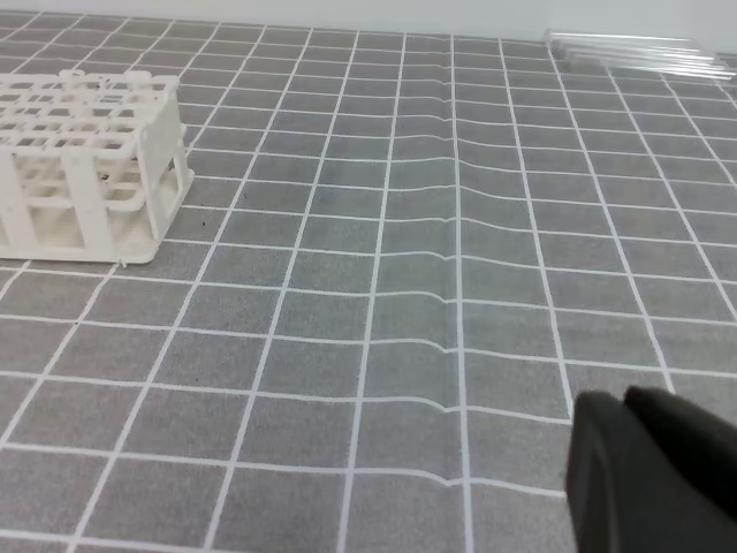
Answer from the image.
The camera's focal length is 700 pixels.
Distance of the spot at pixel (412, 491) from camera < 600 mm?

Yes

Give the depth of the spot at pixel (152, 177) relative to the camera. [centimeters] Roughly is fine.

37 cm, roughly.

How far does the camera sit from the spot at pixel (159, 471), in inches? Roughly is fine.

About 11 in from the camera.

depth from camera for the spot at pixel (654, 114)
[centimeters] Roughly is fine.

Its depth is about 56 cm.

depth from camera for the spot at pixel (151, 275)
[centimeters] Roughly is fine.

Its depth is about 37 cm.

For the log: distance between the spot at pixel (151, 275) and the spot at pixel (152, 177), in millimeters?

Around 52 mm.

